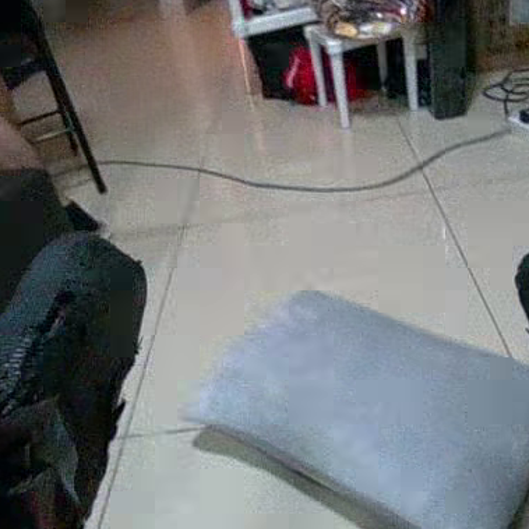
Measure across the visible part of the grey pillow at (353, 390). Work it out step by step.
Physical span ≈ 38.5 cm
Endpoints: (248, 334), (528, 483)
Span in pixels = √((528 − 248)² + (483 − 334)²) = 317 px
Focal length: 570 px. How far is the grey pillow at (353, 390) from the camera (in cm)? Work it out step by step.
Depth = focal length × physical span / span in pixels = 570 × 38.5 / 317 = 69.2 cm
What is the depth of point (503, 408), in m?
0.641
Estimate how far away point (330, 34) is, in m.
1.524
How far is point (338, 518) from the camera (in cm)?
69.3
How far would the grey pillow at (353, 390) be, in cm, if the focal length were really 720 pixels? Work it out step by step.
Depth = focal length × physical span / span in pixels = 720 × 38.5 / 317 = 87.4 cm
